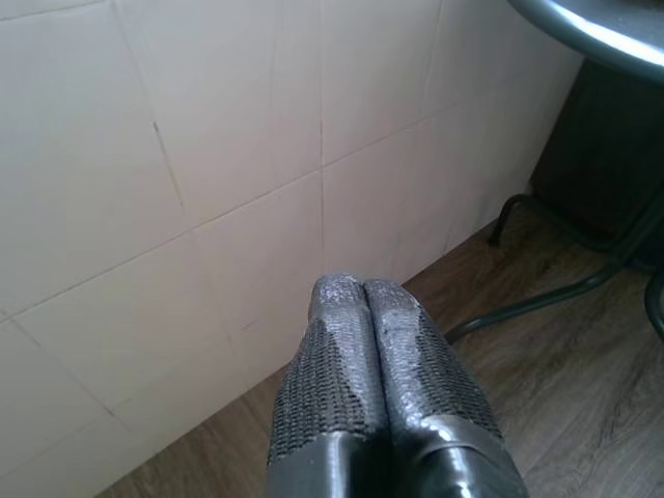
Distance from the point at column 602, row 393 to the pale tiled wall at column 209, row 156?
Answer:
82.2 centimeters
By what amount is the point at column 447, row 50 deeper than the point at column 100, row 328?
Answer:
9.1 centimeters
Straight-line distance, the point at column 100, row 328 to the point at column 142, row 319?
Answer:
4.8 centimeters
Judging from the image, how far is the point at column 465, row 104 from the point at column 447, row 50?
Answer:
12.7 centimeters
